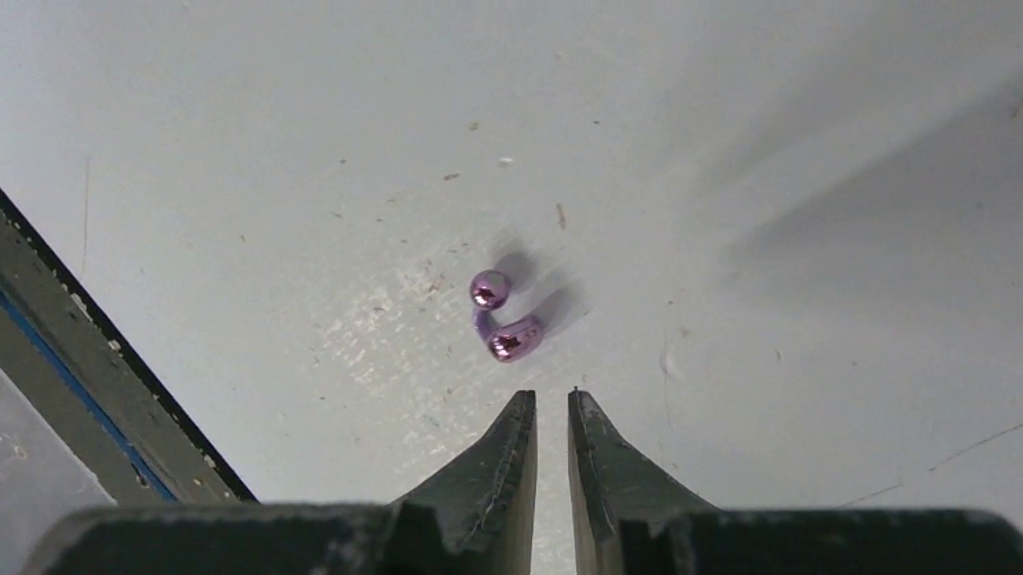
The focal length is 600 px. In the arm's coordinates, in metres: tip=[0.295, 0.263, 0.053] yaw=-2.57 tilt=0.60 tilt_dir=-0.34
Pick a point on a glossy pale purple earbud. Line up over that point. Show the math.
Glossy pale purple earbud: at (513, 338)
Going straight down, the gripper lands at: (604, 337)
Error right in the image ≈ -0.030 m
Error up in the image ≈ -0.004 m
Image right, in the arm's axes = (cos(yaw), sin(yaw)) = (cos(-2.57), sin(-2.57)) = (-0.841, -0.541)
Image up, in the arm's axes = (-sin(yaw), cos(yaw)) = (0.541, -0.841)
Move = error right × image right + error up × image up = -0.030 × (-0.841, -0.541) + (-0.004) × (0.541, -0.841) = (0.023, 0.020) m
New position = tip + move = (0.295, 0.263) + (0.023, 0.020) = (0.318, 0.283) m
Length of the move = √(0.023² + 0.020²) = 0.030 m
Lined up already (within 0.02 m)? 0.030 ≥ 0.02, so no
